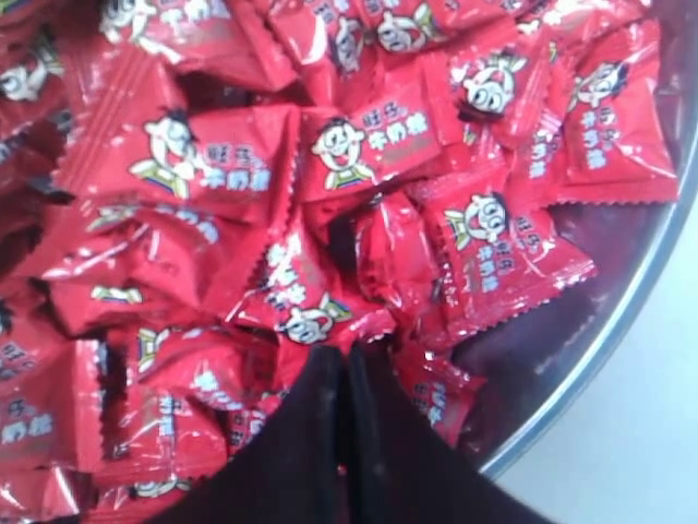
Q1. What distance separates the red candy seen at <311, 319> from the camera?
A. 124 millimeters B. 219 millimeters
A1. A.

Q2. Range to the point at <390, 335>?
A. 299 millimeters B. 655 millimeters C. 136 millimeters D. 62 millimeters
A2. C.

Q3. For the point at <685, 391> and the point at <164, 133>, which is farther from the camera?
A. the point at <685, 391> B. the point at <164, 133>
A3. A.

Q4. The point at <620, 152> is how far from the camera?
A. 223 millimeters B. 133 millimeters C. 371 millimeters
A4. B.

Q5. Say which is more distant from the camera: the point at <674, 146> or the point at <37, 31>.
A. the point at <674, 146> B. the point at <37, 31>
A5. A.

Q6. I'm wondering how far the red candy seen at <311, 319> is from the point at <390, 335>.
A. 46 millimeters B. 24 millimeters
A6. B.

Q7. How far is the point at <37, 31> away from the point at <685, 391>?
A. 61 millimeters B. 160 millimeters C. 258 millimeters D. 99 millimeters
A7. C.

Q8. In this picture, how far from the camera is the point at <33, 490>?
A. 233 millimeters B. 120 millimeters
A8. B.

